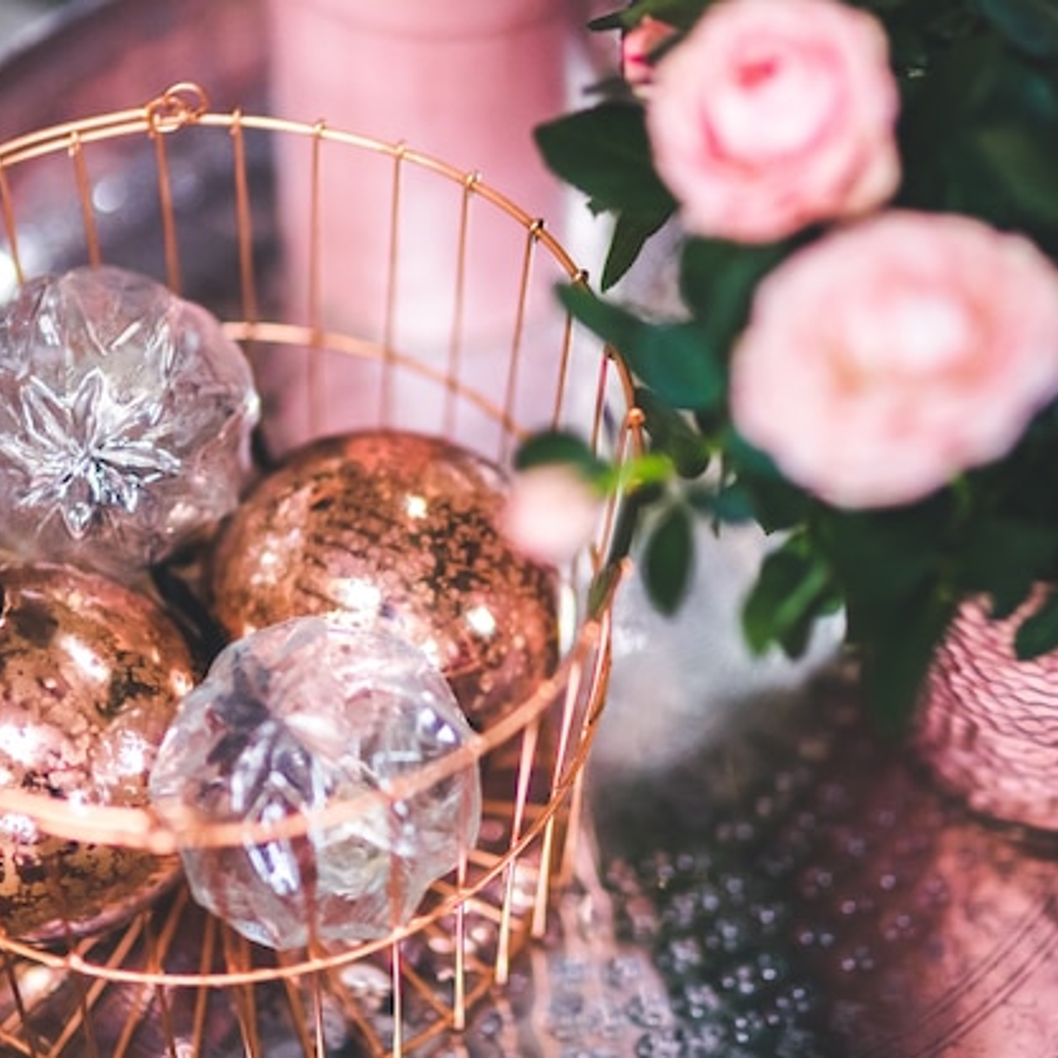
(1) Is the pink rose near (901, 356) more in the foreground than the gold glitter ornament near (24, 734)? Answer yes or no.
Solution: Yes
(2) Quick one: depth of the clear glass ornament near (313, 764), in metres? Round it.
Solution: Approx. 0.64 m
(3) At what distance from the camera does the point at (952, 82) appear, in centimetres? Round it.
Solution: Approx. 58 cm
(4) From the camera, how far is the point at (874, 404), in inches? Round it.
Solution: Approx. 21 in
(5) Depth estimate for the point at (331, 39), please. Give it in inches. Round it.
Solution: Approx. 32 in
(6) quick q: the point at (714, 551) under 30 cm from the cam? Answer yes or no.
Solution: No
